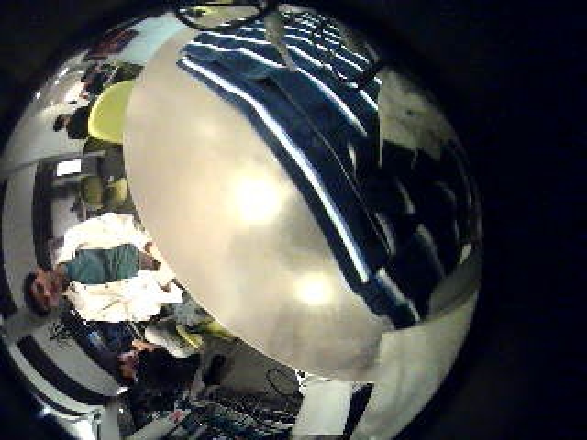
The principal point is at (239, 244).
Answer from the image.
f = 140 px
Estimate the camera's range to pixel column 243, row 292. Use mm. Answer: Around 118 millimeters
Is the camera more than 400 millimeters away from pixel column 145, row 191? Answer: Nope
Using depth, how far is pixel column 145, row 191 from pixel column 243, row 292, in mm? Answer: Around 178 millimeters
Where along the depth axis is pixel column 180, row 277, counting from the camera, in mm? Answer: Around 163 millimeters
